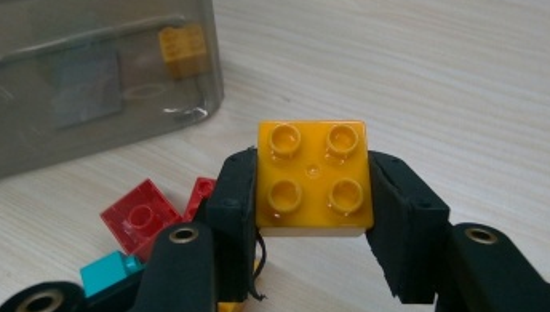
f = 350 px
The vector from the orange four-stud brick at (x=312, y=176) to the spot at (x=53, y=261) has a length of 17.9 cm.
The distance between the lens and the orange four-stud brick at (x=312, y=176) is 9.6 cm.
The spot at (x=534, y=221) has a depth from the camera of 19.7 cm.
